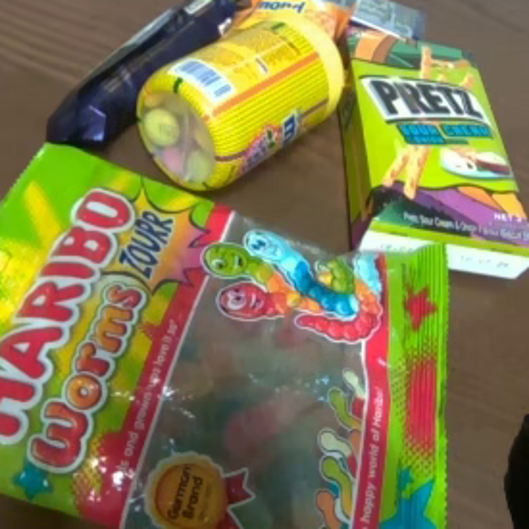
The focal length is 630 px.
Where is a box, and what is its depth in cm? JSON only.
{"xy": [429, 168], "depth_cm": 28.4}
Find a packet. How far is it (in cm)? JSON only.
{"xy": [172, 372], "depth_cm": 20.7}
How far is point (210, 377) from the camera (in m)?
0.209
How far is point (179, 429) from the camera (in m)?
0.196
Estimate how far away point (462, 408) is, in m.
0.244
